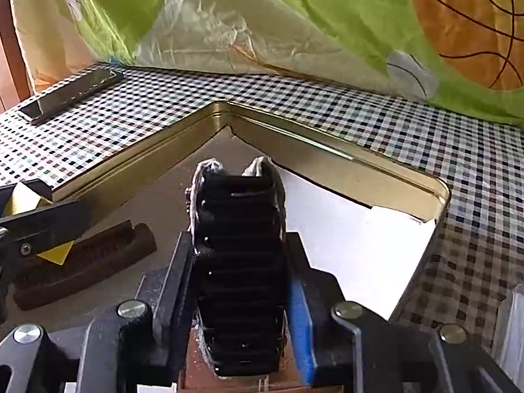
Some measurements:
When the copper-coloured box and the tray are compared by camera distance, the farther is the tray.
In the comparison between the yellow block and the hair clip, the closer to the camera is the hair clip.
In this image, the depth of the brown brush is roughly 7.6 in.
